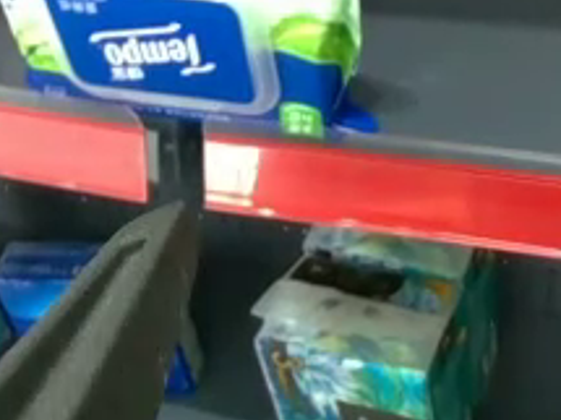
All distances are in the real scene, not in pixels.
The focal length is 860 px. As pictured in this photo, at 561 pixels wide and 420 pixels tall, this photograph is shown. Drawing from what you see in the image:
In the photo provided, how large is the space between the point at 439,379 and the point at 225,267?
332 millimetres

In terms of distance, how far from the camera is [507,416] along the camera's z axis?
70.2 cm

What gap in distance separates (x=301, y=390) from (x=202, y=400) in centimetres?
18.6

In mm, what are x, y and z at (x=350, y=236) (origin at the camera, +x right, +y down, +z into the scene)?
(52, 20, 636)

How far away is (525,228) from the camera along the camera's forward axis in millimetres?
381

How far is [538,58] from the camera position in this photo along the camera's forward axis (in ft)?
1.481

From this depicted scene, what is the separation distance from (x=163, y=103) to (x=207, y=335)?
1.381 ft

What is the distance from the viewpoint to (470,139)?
39.5 centimetres

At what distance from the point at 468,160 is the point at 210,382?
0.446 metres

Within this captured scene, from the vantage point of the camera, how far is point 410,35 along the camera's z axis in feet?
1.590

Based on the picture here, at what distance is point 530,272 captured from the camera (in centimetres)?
74.9

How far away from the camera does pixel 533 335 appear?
0.755 m

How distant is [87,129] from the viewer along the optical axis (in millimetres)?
447

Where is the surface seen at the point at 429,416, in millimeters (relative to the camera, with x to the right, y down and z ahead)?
(99, 139, 562)

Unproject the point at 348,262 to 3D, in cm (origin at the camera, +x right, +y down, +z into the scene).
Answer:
(4.9, 3.8, 61.6)

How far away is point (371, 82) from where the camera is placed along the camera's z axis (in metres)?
0.450

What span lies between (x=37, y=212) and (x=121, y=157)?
413mm
